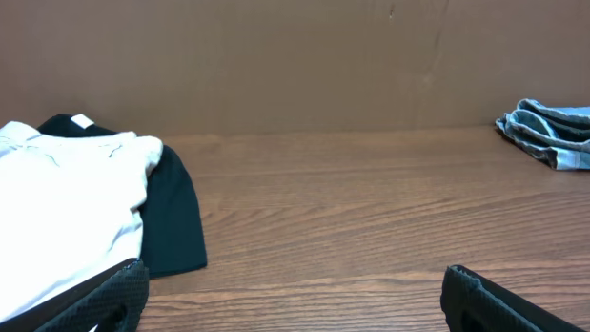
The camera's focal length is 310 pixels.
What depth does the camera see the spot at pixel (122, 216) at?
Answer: 31cm
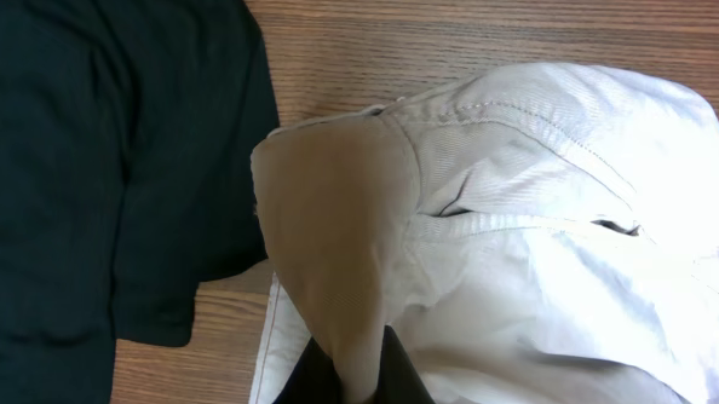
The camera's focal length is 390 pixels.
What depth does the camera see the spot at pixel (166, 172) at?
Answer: 29cm
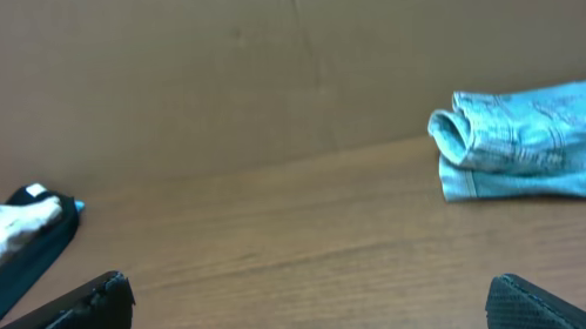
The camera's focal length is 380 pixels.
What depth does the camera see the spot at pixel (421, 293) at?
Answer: 33cm
